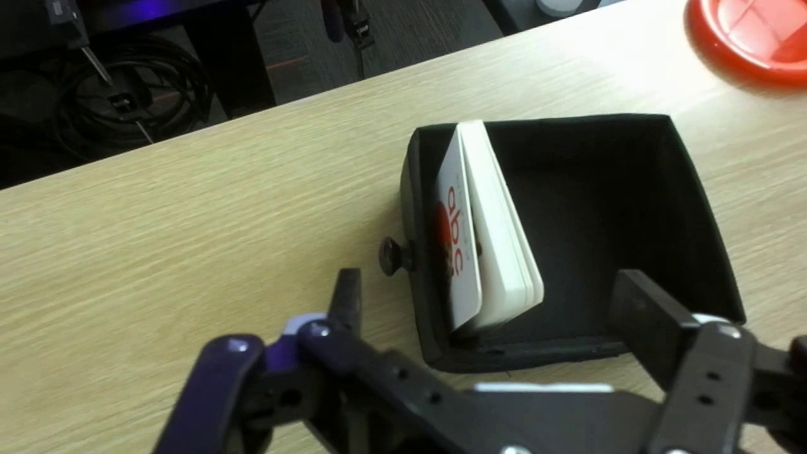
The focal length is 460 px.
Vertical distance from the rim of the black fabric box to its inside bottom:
0.058 m
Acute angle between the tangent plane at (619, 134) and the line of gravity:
1°
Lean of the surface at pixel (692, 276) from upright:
9°
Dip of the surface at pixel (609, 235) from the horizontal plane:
2°
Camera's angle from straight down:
22°
